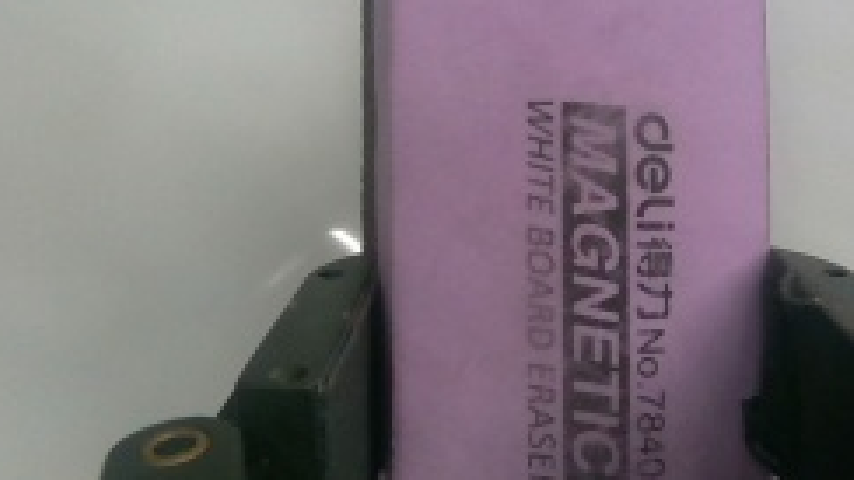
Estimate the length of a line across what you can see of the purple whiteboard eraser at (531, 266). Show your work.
True size ≈ 4.7 cm
Endpoints: (383, 268), (761, 263)
Apparent size = √((761 − 383)² + (268 − 263)²) = 378 px
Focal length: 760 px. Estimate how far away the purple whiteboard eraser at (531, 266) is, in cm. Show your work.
Depth = focal length × true size / apparent size = 760 × 4.7 / 378 = 9.4 cm
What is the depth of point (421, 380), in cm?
8.7
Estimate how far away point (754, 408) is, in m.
0.096
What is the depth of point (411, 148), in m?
0.087
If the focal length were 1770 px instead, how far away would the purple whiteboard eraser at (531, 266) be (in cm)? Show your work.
Depth = focal length × true size / apparent size = 1770 × 4.7 / 378 = 22.0 cm
